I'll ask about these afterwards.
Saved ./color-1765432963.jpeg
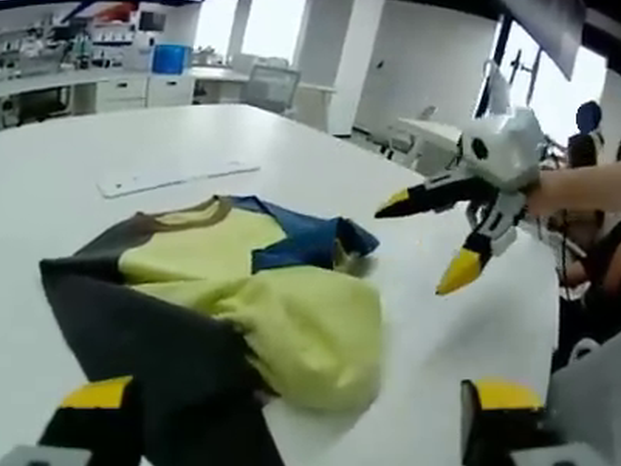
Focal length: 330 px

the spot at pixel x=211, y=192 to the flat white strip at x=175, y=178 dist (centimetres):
7.6
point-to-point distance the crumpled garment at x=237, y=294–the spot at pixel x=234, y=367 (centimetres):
6.5
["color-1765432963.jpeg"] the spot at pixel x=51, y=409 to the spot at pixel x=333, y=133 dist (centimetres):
469.2
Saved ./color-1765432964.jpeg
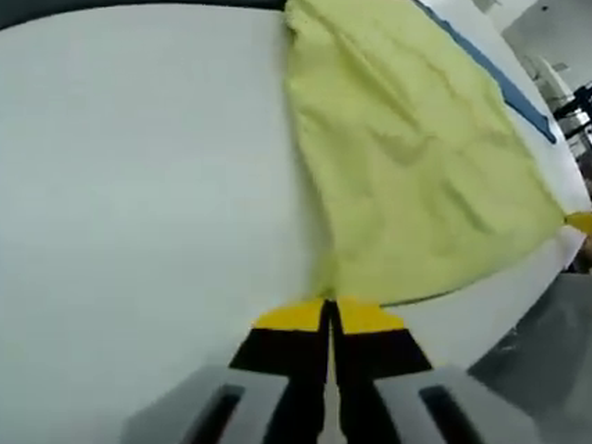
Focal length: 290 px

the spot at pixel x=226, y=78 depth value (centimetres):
15.7
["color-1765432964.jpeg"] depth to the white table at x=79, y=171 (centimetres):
10.9
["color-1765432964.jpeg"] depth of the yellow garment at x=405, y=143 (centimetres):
18.9
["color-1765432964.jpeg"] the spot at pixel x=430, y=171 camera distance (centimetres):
19.4
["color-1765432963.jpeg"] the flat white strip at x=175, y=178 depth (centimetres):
49.8
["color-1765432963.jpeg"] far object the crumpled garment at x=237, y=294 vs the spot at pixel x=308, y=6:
spot at pixel x=308, y=6
